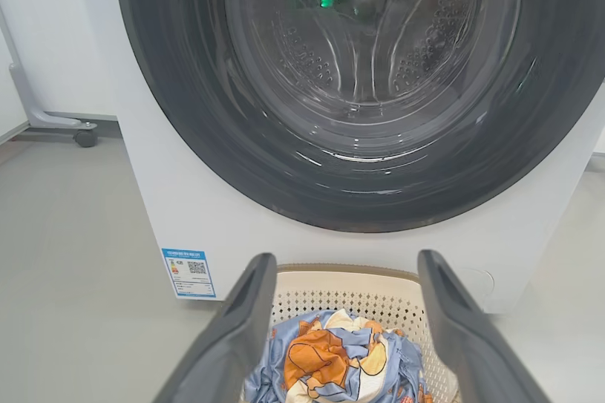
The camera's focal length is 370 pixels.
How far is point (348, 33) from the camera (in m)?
0.381
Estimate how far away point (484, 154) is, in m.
0.373
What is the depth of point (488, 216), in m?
0.452
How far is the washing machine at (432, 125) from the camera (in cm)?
39.2
